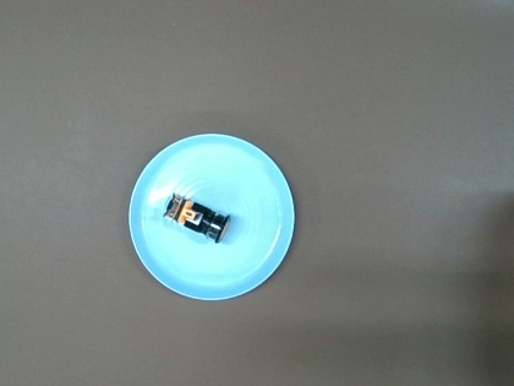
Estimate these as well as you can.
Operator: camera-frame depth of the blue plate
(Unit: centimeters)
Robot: 54 cm
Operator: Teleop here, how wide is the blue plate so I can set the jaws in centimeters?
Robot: 19 cm
